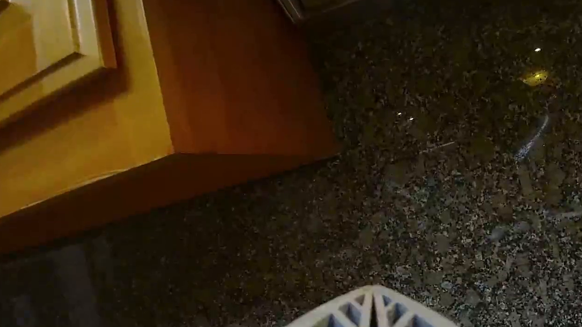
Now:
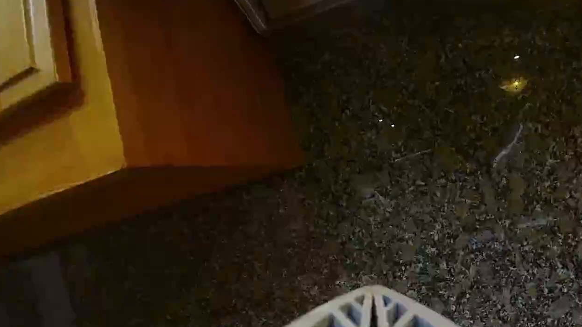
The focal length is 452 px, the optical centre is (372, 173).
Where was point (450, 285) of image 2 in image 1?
[486, 276]
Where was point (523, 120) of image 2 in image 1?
[561, 110]
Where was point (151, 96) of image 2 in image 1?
[195, 83]
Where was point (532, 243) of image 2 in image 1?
[570, 234]
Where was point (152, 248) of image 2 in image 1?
[185, 238]
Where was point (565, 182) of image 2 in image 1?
out of view
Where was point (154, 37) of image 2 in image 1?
[197, 23]
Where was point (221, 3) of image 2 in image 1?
out of view
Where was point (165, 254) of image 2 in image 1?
[198, 244]
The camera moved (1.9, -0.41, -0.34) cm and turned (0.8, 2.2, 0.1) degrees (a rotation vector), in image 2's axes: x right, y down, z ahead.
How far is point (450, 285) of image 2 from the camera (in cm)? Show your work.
Match in image 1: (486, 276)
Lens distortion: small
With the camera's turn undone = (486, 276) rotated by (-0.8, -2.2, -0.1) degrees = (468, 282)
Disparity in x = 468 − 450 = 18 px
Pixels from centre = 468 − 372 = 96 px
Depth = (focal length × move right − pixels from centre × move ahead) ÷ disparity = (452 × 1.9 − 96 × (-0.34)) ÷ 18 = (858.8 − (-32.64)) ÷ 18 = 891.44 ÷ 18 = 49.5 cm
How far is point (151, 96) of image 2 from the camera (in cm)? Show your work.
Match in image 1: (195, 83)
Lens distortion: too large to triangulate
Depth by eye ≈ 29.3 cm
